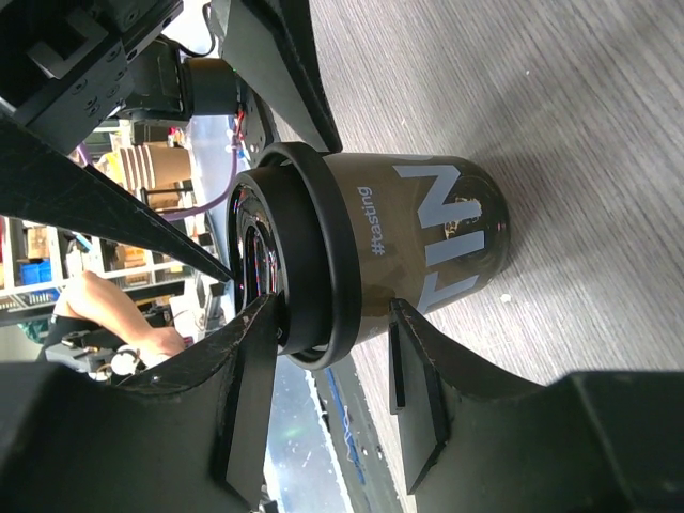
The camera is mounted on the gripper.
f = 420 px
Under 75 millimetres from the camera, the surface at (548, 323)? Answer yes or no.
no

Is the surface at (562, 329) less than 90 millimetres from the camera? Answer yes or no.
no

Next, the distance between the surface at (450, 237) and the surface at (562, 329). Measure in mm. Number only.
62

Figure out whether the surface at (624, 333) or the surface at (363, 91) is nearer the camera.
surface at (624, 333)

